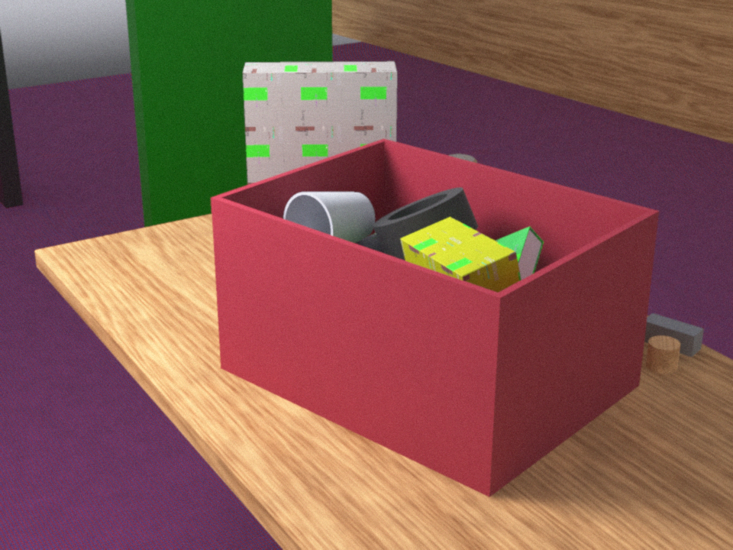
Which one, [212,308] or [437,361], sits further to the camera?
[212,308]

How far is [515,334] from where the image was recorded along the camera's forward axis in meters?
1.09

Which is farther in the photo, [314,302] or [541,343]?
[314,302]

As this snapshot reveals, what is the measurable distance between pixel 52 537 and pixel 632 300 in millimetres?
1523

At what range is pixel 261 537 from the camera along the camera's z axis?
2.35 m

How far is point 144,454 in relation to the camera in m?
2.63

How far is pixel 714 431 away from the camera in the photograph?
1.25 m

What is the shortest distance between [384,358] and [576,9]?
14.412 ft

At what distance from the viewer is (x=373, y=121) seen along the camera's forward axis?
59.50 inches

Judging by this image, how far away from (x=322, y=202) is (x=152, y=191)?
72.22 inches

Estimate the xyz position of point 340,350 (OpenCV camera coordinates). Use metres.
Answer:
(-0.028, 0.081, 1.220)

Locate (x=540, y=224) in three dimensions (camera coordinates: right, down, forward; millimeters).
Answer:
(208, -60, 1355)

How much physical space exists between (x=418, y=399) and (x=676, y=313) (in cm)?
230.5

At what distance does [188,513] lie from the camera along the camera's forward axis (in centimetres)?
241.9

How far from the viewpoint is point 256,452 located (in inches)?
47.65

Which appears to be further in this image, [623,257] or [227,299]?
[227,299]

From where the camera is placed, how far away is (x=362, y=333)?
1.19 meters

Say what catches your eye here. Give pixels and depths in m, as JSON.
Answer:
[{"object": "block", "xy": [676, 331], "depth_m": 1.409}]
